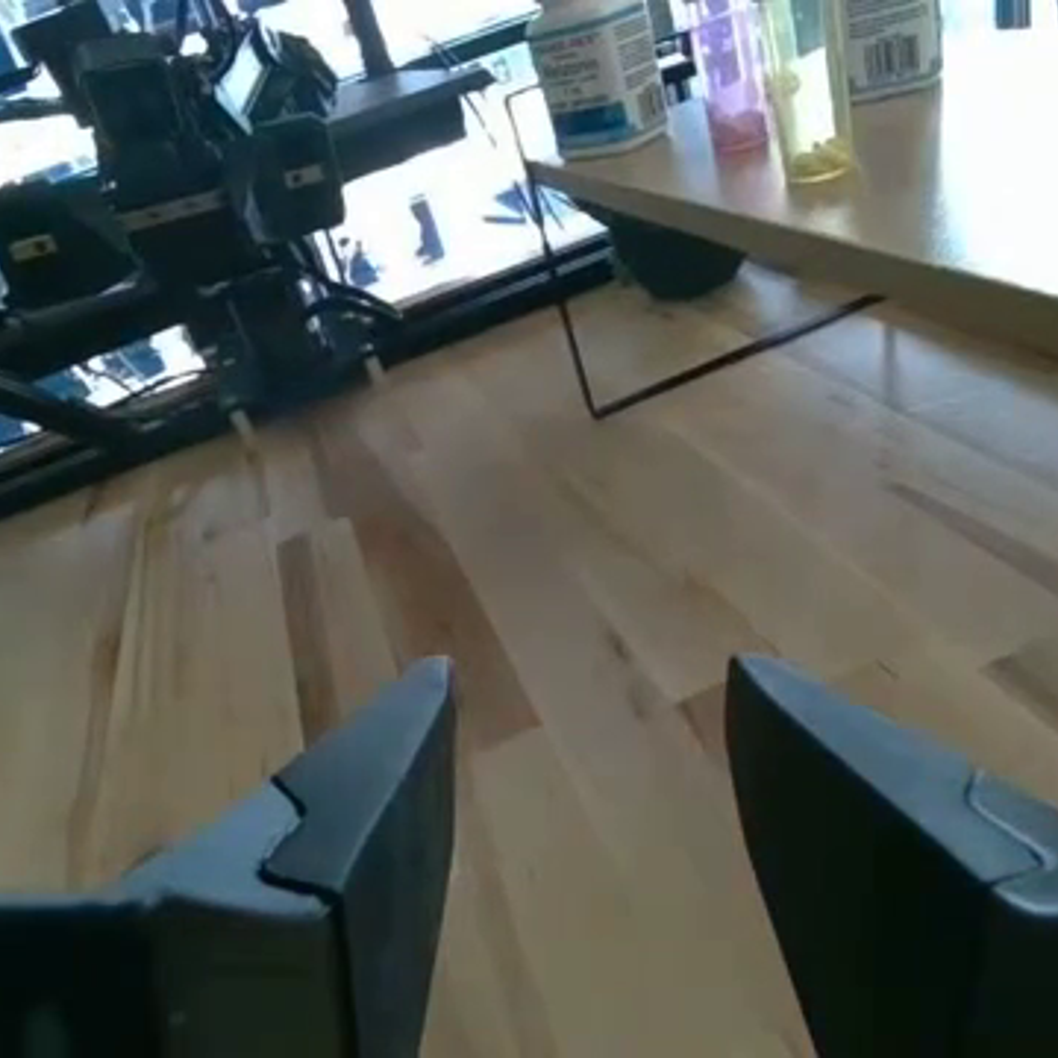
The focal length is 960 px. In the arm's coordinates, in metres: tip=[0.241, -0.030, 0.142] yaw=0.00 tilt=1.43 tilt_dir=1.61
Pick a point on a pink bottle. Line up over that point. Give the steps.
Pink bottle: at (727, 57)
Where the gripper would land: below the image
Gap right in the image ≈ 0.082 m
Gap up in the image ≈ 0.312 m
Image right, in the arm's axes = (cos(yaw), sin(yaw)) = (cos(0.00), sin(0.00)) = (1.000, 0.000)
Image up, in the arm's axes = (-sin(yaw), cos(yaw)) = (0.000, 1.000)
Move = gap right × image right + gap up × image up = 0.082 × (1.000, 0.000) + 0.312 × (0.000, 1.000) = (0.082, 0.312) m
Target = tip + move = (0.241, -0.030) + (0.082, 0.312) = (0.323, 0.282) m
Length of the move = √(0.082² + 0.312²) = 0.323 m
Already lined up (within 0.02 m)? 0.323 ≥ 0.02, so no
